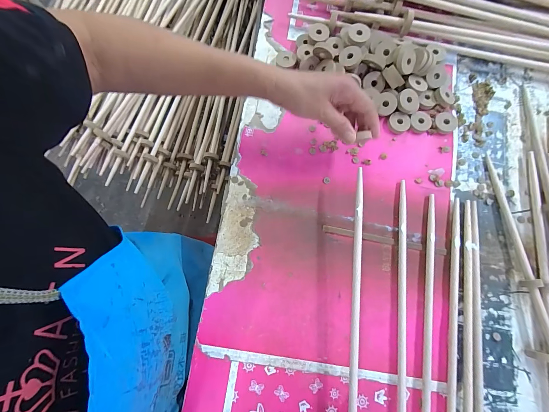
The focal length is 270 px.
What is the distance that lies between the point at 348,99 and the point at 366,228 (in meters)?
0.19

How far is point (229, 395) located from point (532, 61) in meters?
0.71

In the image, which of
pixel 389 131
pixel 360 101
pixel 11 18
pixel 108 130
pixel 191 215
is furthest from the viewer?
pixel 191 215

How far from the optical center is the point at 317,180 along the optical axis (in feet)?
1.37

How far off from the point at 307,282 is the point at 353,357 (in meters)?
0.11

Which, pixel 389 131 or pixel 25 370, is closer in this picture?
pixel 25 370

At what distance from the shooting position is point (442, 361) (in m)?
0.37

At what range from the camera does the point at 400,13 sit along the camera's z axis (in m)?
0.43

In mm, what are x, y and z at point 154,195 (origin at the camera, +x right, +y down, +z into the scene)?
(-488, -43, 1077)

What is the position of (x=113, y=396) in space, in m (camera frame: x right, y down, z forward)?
(-0.104, 0.124, 0.172)

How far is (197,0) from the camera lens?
752 millimetres

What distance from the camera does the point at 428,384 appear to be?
36.1 cm

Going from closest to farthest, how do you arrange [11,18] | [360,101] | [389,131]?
[11,18]
[360,101]
[389,131]

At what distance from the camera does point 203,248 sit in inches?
19.56

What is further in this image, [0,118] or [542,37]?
[542,37]

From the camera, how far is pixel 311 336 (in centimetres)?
37.2

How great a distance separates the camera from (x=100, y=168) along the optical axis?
1.990 ft

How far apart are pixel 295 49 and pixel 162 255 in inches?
15.99

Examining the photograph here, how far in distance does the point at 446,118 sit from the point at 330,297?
343 millimetres

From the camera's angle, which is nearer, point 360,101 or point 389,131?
point 360,101

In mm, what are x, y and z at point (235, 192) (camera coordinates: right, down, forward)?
(-60, -21, 410)

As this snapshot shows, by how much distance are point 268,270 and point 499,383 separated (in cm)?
35.3

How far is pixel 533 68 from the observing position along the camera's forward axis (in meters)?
0.46
